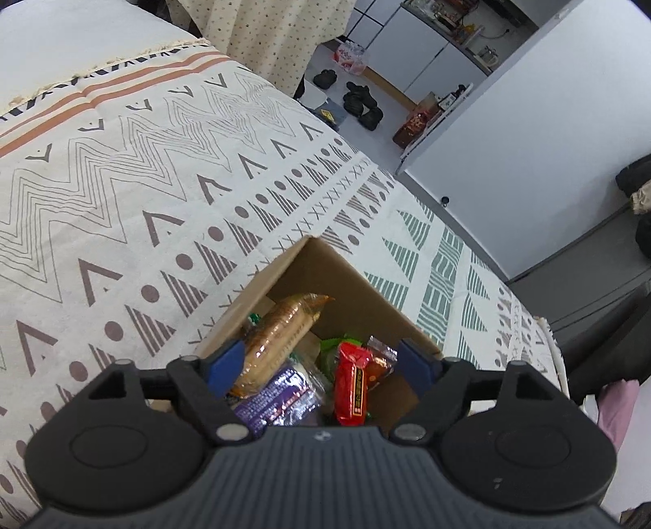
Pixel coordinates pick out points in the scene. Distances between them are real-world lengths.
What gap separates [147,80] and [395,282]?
49.9 centimetres

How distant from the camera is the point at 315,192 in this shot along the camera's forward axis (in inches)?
16.51

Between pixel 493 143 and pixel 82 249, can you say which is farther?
pixel 493 143

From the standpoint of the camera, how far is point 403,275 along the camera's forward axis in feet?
1.386

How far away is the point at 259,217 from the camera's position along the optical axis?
0.338m

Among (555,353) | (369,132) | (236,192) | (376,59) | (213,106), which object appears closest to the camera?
(236,192)

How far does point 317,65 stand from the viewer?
176.8 centimetres

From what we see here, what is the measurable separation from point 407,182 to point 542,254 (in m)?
0.875

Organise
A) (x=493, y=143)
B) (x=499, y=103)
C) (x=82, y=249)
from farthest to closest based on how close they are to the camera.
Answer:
(x=493, y=143), (x=499, y=103), (x=82, y=249)

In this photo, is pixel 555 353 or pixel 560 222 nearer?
pixel 555 353

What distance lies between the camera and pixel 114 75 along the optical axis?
1.044 ft

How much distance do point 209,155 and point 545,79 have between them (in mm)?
1372

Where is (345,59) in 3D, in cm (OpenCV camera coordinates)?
(18.4, -164.6, 192.8)

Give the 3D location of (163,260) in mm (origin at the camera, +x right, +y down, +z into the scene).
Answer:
(-143, -10, 249)

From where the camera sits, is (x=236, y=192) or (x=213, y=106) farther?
(x=213, y=106)

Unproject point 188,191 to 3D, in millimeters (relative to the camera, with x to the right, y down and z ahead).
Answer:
(-144, -87, 300)

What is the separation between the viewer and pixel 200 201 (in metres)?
0.301

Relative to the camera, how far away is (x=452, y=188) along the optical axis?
1.399 meters

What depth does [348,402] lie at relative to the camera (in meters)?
0.212

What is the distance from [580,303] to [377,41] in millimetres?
2377

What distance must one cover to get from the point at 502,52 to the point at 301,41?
2.445 meters

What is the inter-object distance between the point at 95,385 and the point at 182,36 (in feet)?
2.241

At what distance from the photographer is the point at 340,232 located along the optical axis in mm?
398
